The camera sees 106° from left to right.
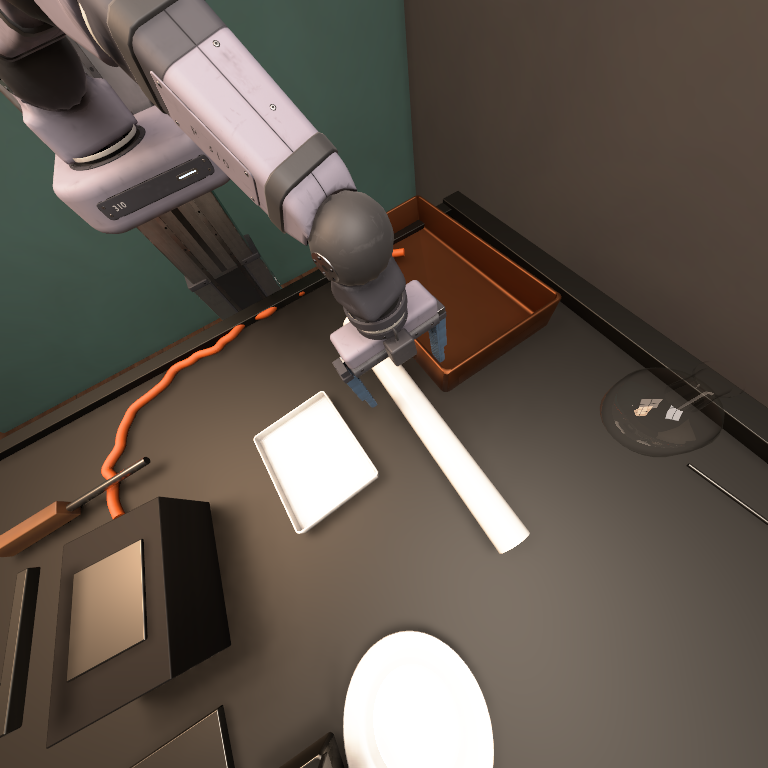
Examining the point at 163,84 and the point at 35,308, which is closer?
the point at 163,84

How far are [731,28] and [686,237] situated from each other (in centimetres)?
39.8

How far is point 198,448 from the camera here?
0.58 meters

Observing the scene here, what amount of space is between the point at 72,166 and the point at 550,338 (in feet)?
2.83

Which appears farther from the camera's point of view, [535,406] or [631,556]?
[535,406]

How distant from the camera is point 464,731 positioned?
0.34 metres

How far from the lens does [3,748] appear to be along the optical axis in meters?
0.41

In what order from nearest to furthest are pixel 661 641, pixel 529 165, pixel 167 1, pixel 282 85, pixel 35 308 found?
pixel 167 1 < pixel 661 641 < pixel 529 165 < pixel 282 85 < pixel 35 308

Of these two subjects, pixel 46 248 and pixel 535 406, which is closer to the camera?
pixel 535 406

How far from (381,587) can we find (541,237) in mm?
1361

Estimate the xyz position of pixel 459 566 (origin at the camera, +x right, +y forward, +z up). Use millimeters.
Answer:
(111, 422, -268)

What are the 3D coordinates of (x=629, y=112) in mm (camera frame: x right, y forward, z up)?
(643, 753, 711)

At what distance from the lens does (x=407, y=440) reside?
51.8 centimetres

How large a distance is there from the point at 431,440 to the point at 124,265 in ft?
5.69

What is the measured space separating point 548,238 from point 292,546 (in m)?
1.37

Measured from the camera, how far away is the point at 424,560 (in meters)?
0.43

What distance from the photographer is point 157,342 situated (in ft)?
5.72

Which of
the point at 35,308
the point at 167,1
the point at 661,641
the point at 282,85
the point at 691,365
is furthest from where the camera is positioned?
the point at 35,308

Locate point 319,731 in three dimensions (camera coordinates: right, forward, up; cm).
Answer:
(-8.3, 36.9, -44.6)

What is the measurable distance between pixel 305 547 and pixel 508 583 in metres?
0.31

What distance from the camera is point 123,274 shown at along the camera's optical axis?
140.2 cm

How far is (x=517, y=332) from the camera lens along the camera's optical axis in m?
0.51

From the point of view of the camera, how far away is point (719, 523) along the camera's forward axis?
1.298 feet
